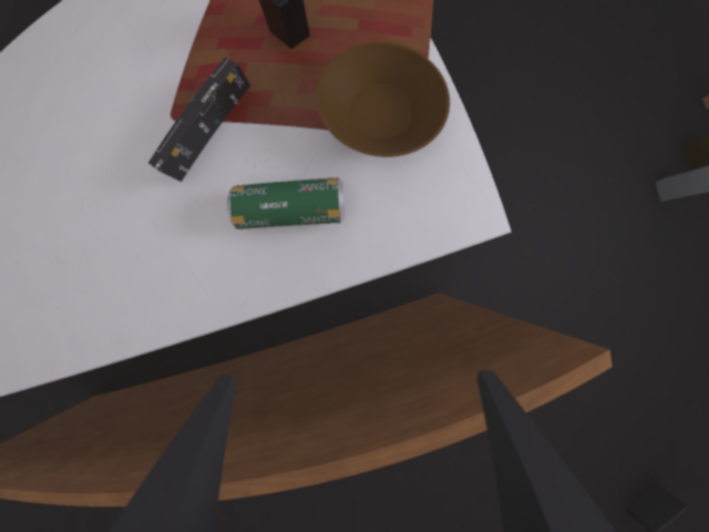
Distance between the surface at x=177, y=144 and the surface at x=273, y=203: 6 inches
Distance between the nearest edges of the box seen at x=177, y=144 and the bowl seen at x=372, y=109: 4 inches
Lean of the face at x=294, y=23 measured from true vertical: 0°
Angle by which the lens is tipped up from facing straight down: 0°
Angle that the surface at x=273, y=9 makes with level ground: 89°
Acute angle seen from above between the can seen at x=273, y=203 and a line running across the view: 3°
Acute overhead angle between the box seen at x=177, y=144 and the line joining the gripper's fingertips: 55°
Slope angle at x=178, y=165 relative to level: 90°
